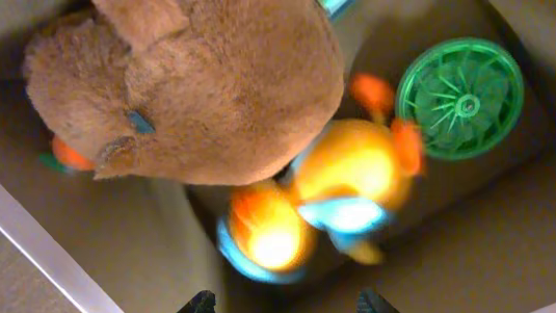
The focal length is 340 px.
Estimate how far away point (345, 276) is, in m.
0.195
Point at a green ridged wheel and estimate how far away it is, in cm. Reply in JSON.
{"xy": [460, 89], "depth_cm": 14.8}
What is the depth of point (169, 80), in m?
0.111
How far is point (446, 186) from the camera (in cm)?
17.7
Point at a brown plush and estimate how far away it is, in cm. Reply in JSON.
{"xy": [222, 67], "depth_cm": 10.9}
